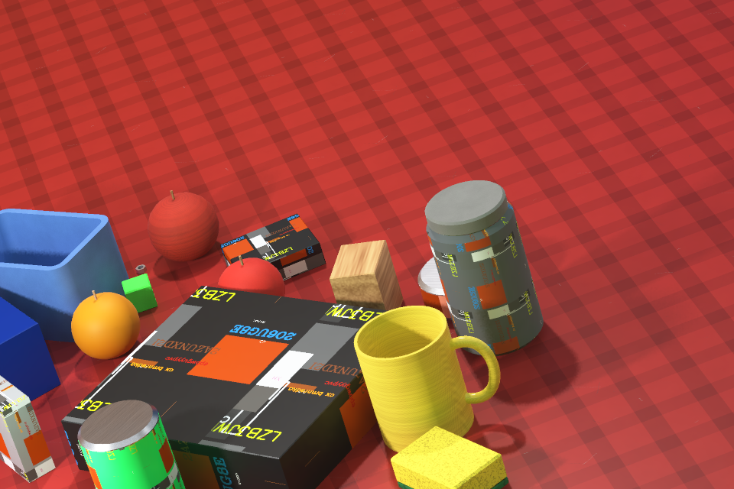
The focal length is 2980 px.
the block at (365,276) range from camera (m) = 2.80
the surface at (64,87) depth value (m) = 3.49
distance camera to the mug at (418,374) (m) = 2.61
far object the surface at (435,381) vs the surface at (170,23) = surface at (170,23)
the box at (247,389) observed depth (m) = 2.70
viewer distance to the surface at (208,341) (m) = 2.80
